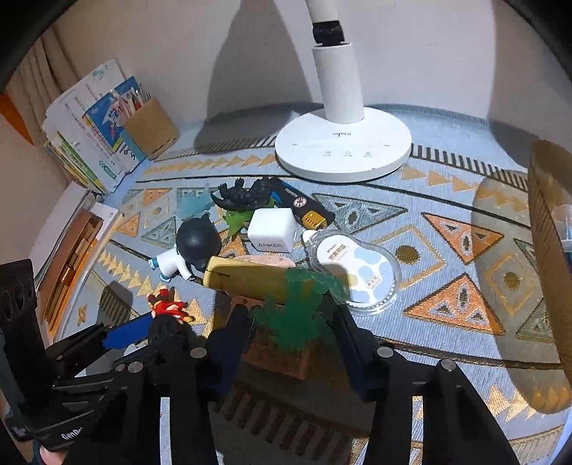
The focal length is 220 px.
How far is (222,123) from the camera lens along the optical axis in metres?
0.35

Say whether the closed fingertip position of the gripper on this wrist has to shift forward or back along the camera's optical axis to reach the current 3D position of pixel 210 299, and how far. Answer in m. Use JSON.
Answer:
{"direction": "forward", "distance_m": 0.038}

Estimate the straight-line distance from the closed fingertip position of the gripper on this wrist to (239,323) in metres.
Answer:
0.04

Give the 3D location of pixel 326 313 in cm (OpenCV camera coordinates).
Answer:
(2.0, 3.1, 11.1)

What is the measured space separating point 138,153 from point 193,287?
448 mm

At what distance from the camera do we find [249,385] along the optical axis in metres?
0.12

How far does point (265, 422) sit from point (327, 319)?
0.08m

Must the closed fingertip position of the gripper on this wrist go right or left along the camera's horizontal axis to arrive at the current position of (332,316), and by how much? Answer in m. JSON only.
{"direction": "right", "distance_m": 0.022}

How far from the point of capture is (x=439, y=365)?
0.06 m

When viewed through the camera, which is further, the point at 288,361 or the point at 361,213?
the point at 361,213

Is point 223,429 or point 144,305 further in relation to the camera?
point 144,305

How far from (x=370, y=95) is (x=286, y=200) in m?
0.22

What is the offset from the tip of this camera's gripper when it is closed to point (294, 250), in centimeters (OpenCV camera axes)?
(0.3, -3.9, 4.2)

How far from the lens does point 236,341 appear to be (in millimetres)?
86

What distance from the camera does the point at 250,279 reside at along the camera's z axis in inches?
5.47

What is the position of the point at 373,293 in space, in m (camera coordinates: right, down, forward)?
(0.050, 0.024, 0.122)

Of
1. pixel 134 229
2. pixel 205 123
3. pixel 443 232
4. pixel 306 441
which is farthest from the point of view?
pixel 205 123

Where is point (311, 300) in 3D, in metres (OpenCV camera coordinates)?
(0.012, 0.025, 0.115)

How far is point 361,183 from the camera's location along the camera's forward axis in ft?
0.62

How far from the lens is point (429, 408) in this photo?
0.172 feet

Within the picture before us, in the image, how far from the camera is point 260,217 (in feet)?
0.53

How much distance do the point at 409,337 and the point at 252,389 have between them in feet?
0.35

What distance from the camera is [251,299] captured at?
13.6cm

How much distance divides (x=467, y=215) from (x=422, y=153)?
9.2 centimetres

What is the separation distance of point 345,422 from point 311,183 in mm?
198

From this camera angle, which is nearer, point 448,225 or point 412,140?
point 448,225

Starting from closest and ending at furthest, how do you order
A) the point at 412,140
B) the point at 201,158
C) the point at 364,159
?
the point at 364,159
the point at 412,140
the point at 201,158
